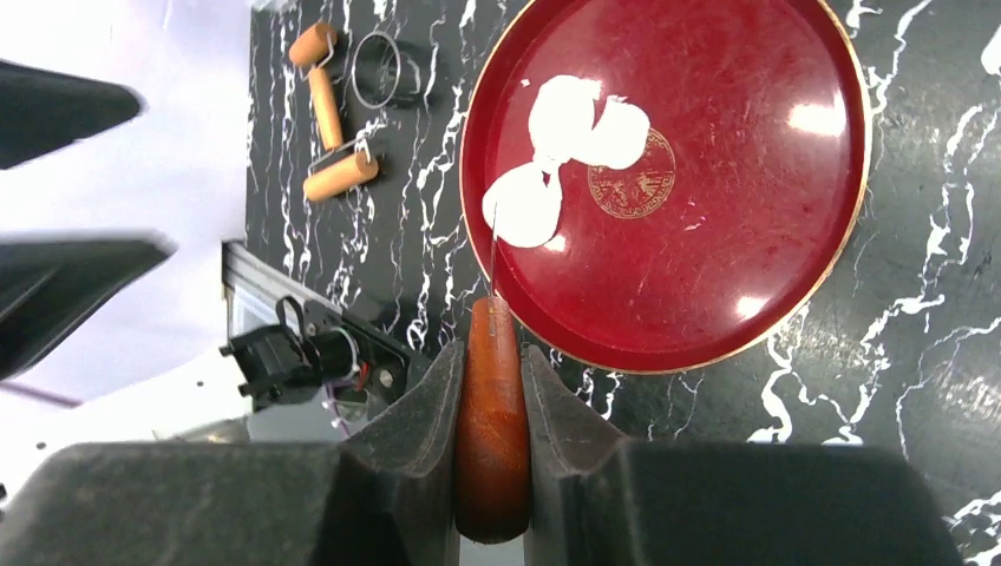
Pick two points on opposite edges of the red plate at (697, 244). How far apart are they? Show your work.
True size ≈ 29.8 cm
Opposite edges: (462, 186), (863, 186)
Apparent size = 863 − 462 = 401 px
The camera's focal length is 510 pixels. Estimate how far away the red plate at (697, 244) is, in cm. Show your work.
Depth = focal length × true size / apparent size = 510 × 29.8 / 401 = 37.9 cm
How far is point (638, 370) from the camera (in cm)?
38.8
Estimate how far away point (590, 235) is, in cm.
41.4
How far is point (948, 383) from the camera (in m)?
0.294
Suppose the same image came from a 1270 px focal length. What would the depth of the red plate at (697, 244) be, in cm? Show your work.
Depth = focal length × true size / apparent size = 1270 × 29.8 / 401 = 94.4 cm
